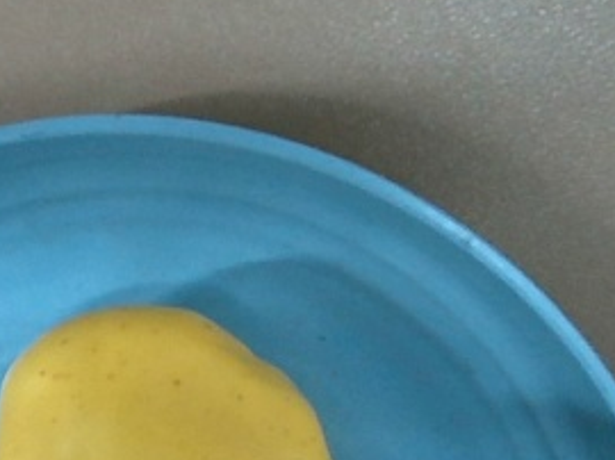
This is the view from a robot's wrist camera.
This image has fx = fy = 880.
### Please report the distance between the lens and pixel (522,454). Give it in centimeters.
16.2 centimeters

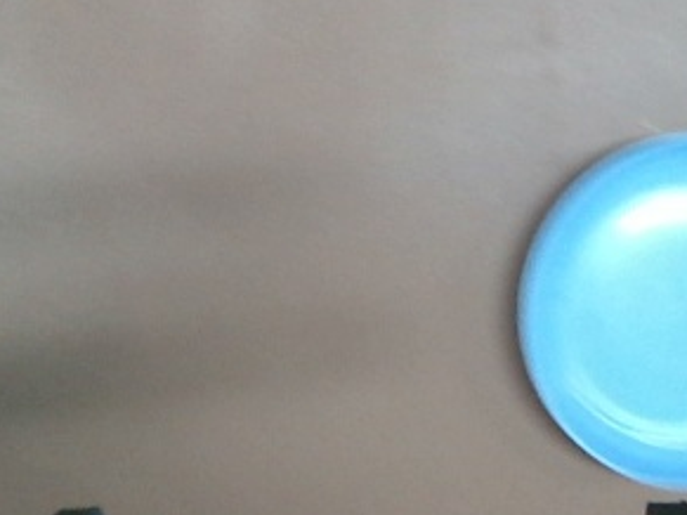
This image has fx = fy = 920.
### Please report the distance between the lens and pixel (534,168). Give it in centimeters.
50.4 centimeters

